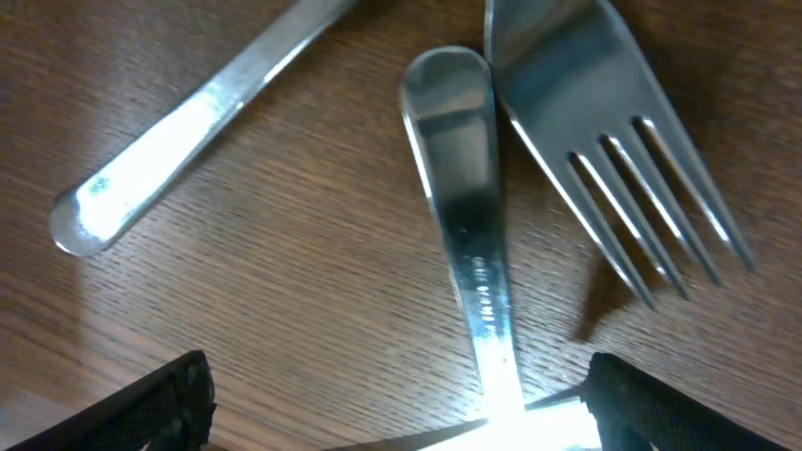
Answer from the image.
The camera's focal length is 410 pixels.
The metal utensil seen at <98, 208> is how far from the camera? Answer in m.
0.119 m
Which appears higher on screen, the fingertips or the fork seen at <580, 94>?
The fork seen at <580, 94>
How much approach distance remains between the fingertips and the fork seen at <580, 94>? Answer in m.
0.016 m
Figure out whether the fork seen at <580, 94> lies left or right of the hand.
Right
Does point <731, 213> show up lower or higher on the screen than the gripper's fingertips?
Higher
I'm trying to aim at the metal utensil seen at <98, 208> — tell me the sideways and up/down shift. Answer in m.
Left 0.089 m / up 0.026 m
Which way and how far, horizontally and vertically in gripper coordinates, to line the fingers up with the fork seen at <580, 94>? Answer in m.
Right 0.038 m / up 0.061 m
